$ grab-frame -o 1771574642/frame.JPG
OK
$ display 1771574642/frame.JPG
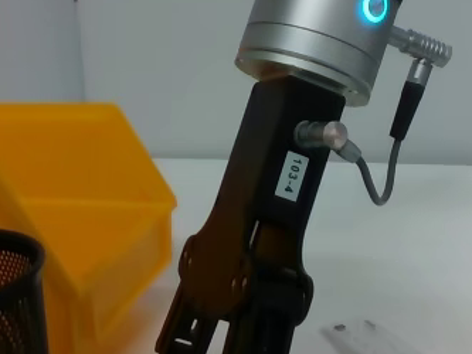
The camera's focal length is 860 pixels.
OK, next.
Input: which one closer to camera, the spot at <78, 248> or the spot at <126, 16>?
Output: The spot at <78, 248>
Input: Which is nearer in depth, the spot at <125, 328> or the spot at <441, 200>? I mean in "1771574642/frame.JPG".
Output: The spot at <125, 328>
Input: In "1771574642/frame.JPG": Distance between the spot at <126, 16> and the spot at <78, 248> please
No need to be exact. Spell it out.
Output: Thirty-seven centimetres
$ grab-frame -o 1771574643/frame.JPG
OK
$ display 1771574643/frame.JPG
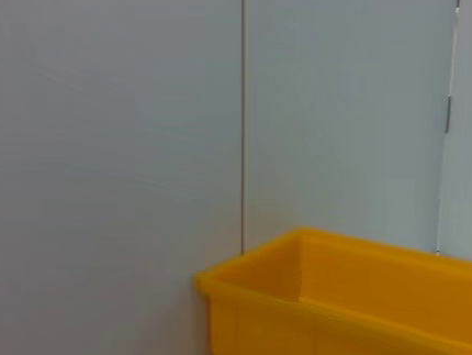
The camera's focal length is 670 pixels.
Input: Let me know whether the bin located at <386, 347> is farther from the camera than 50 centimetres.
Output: No
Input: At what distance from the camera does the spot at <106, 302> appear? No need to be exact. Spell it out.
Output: Forty centimetres
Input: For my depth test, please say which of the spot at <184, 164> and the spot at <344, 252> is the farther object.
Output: The spot at <344, 252>
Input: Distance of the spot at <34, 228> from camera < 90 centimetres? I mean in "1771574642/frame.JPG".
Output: Yes
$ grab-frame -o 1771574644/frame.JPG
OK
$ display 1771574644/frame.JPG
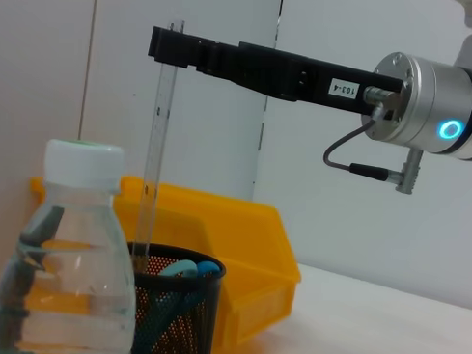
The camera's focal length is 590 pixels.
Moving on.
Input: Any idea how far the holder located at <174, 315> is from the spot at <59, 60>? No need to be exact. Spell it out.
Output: Twenty-nine centimetres
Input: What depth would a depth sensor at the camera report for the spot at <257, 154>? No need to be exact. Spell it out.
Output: Ninety-two centimetres
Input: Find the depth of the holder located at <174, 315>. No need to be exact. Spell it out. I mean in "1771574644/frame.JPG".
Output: Thirty-three centimetres
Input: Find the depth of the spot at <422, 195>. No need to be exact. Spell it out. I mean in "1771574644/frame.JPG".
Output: Eighty-two centimetres
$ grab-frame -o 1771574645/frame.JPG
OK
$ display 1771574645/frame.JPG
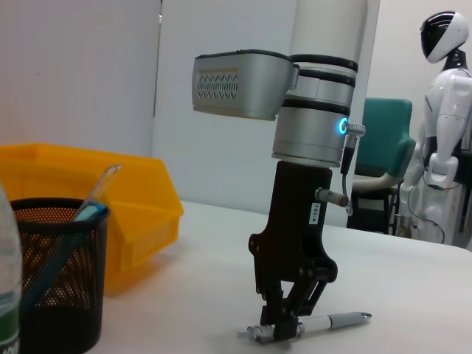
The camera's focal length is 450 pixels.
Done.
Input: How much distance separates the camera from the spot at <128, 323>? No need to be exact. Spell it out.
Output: Thirty-nine centimetres
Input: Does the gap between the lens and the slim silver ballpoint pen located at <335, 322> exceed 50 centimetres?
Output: No
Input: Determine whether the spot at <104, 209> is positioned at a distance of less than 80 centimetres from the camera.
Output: Yes
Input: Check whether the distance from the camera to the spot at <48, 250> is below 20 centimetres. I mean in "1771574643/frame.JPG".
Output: No
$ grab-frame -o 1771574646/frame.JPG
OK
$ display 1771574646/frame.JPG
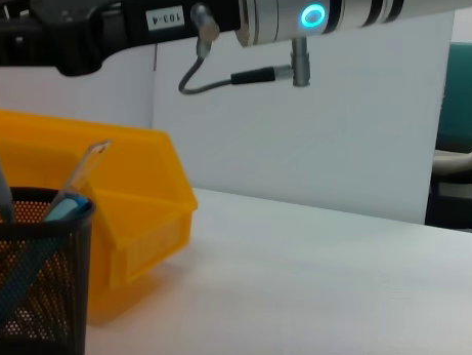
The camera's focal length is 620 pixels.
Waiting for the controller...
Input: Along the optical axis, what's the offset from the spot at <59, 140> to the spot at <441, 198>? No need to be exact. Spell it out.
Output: One hundred eighty-six centimetres
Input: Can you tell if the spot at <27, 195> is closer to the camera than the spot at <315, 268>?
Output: Yes
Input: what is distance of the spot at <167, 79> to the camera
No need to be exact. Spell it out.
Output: Eighty-nine centimetres
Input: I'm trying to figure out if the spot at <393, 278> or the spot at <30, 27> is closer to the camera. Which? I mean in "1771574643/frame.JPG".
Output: The spot at <30, 27>
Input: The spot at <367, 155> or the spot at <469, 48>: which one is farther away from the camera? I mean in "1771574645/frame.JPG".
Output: The spot at <469, 48>
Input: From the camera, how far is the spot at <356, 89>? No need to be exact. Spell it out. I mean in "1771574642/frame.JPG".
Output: Thirty-three centimetres
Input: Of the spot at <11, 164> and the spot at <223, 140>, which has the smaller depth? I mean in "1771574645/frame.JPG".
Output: The spot at <11, 164>
